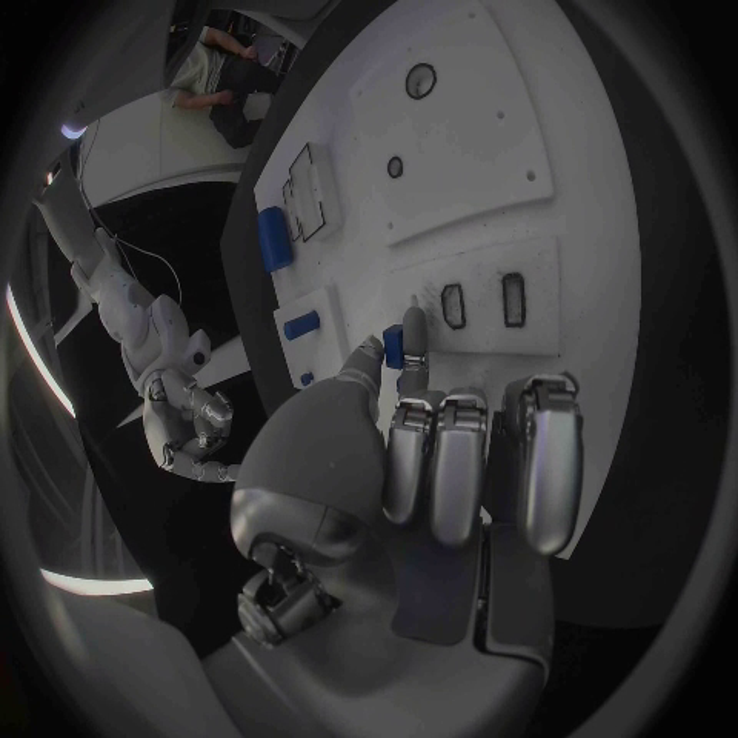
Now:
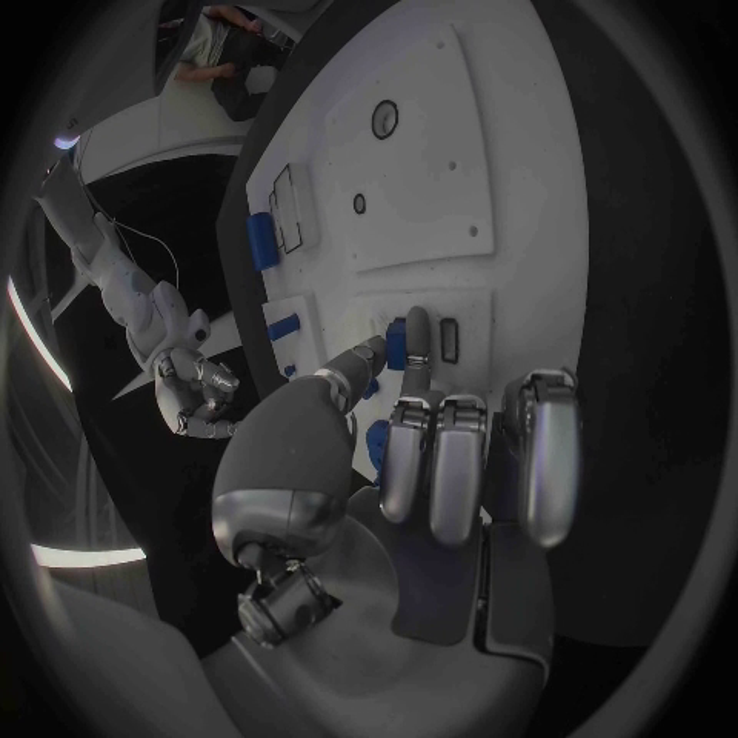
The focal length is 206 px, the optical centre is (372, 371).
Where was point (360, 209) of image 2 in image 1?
[396, 173]
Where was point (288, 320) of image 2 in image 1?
[306, 317]
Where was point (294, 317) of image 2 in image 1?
[313, 314]
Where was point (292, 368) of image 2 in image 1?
[310, 376]
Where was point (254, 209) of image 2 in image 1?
[265, 207]
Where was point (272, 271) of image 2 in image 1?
[285, 272]
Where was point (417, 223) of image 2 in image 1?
[467, 175]
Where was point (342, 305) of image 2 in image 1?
[371, 290]
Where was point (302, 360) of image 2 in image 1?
[321, 365]
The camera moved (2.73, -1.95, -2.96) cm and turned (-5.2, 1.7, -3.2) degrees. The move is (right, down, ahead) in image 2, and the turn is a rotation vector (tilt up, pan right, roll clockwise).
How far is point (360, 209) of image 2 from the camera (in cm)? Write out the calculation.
Same point in image 1: (396, 173)
Lens distortion: too large to triangulate
Estimated depth: about 13.2 cm
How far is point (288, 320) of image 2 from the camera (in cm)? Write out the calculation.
Same point in image 1: (306, 317)
Lens distortion: too large to triangulate
Estimated depth: about 22.8 cm
